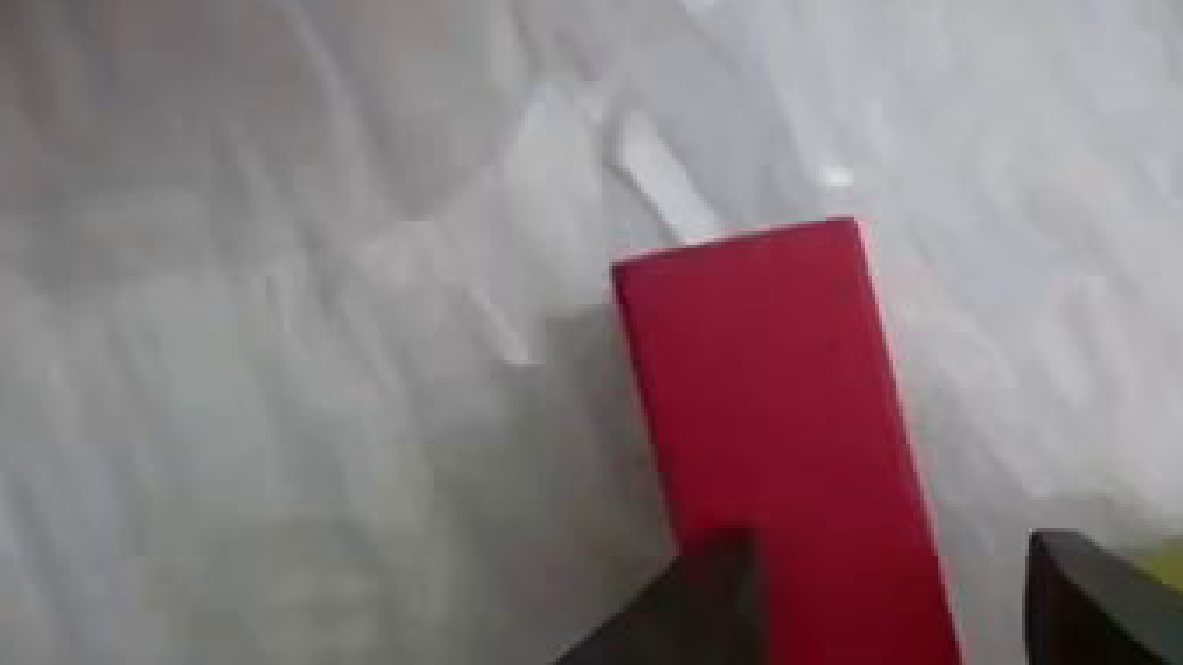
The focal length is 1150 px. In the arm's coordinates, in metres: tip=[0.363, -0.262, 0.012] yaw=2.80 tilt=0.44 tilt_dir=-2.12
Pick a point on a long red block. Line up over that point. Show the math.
Long red block: at (806, 523)
Spot straight below the gripper: (878, 598)
Gap right in the picture ≈ -0.007 m
Gap up in the picture ≈ 0.007 m
Picture right, in the arm's axes = (cos(yaw), sin(yaw)) = (cos(2.80), sin(2.80)) = (-0.942, 0.335)
Picture up, in the arm's axes = (-sin(yaw), cos(yaw)) = (-0.335, -0.942)
Move = gap right * picture right + gap up * picture up = -0.007 * (-0.942, 0.335) + 0.007 * (-0.335, -0.942) = (0.004, -0.009) m
New position = tip + move = (0.363, -0.262) + (0.004, -0.009) = (0.367, -0.271) m
Length of the move = sqrt(0.004^2 + (-0.009)^2) = 0.010 m
Lined up before the move (within 0.02 m)? 0.010 < 0.02, so yes
